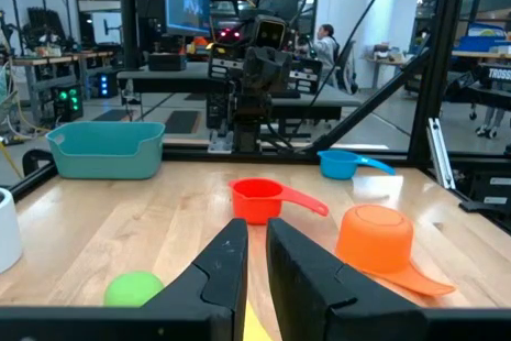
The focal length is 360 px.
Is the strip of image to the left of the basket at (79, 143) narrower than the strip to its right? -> yes
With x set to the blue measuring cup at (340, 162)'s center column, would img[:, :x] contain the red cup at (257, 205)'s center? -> yes
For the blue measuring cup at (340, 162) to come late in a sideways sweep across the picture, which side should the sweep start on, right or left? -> left
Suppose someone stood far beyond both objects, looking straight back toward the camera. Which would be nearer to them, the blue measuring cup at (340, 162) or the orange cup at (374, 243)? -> the blue measuring cup
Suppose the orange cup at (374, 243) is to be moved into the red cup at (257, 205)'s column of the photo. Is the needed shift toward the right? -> no
